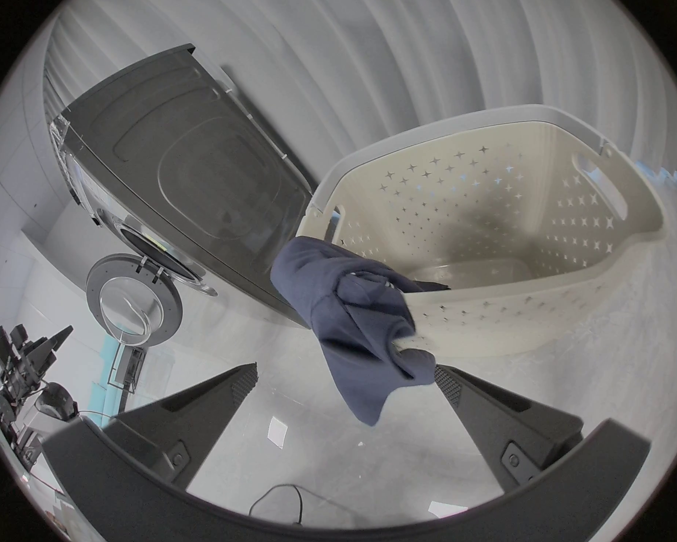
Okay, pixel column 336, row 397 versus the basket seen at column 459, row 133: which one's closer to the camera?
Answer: That's the basket seen at column 459, row 133.
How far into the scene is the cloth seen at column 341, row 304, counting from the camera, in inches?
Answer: That's 5.1in.
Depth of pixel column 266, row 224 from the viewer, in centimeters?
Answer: 45.8cm from the camera.
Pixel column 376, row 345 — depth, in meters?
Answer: Close to 0.116m.
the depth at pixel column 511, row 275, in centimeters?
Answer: Somewhere near 35.3cm.
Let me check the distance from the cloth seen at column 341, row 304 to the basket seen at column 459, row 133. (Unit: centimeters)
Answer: Close to 29.8cm.
